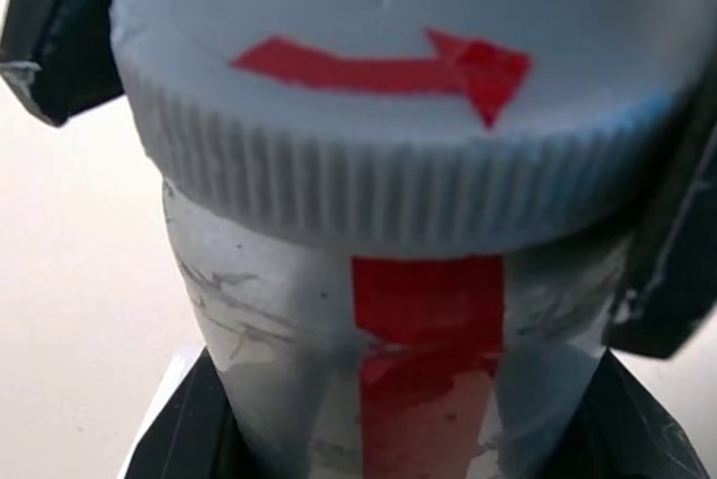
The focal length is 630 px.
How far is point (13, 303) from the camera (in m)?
0.312
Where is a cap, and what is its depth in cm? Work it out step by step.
Pixel: (366, 89)
Edges: (126, 90), (689, 90)
Size in pixels = 689 - 126 = 563 px
True size ≈ 4.6 cm
Distance from the camera = focal length × true size / size in pixels = 630 × 4.6 / 563 = 5.1 cm
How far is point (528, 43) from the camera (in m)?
0.050
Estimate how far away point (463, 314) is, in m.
0.058
